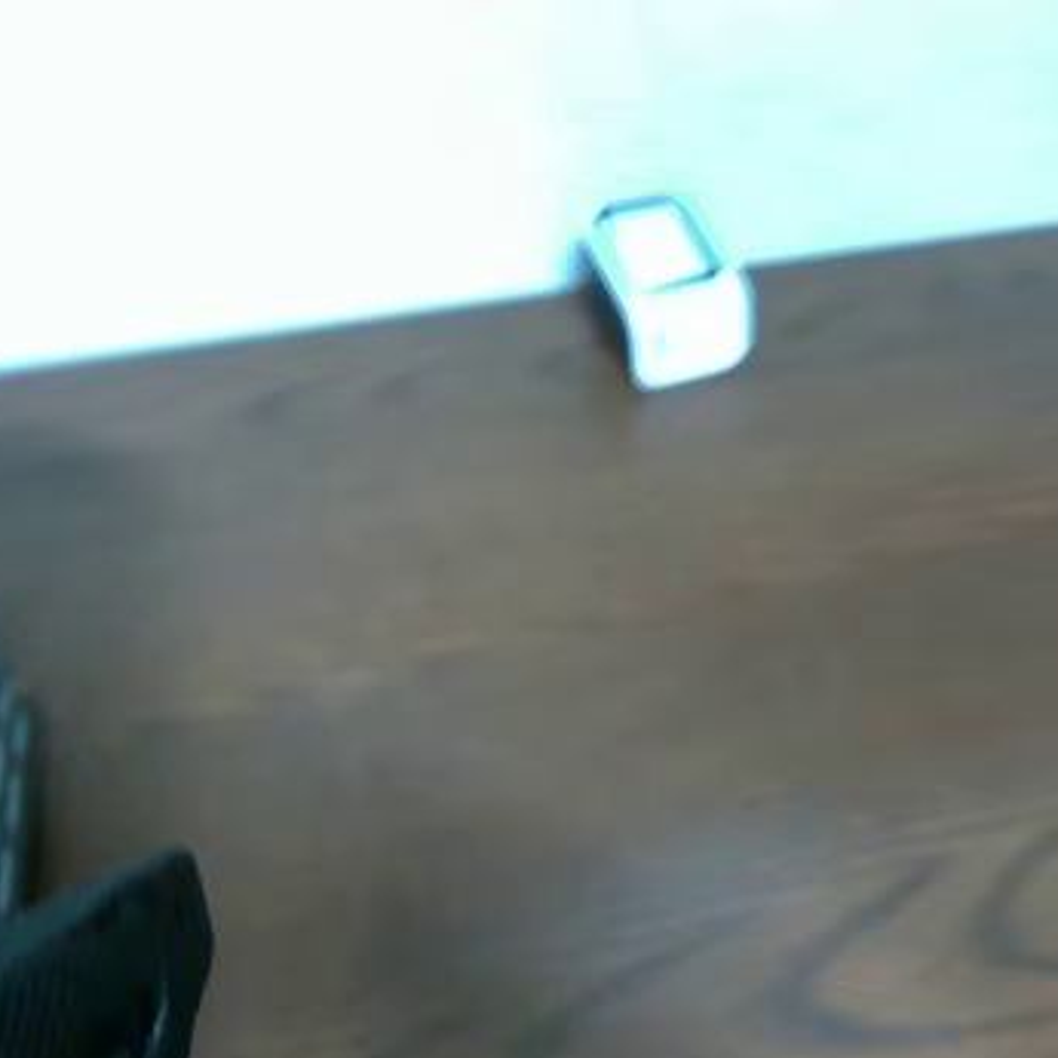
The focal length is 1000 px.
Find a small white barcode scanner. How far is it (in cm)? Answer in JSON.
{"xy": [682, 295], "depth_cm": 66.3}
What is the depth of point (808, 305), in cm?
78.1
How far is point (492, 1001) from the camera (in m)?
0.394
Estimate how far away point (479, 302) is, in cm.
76.3
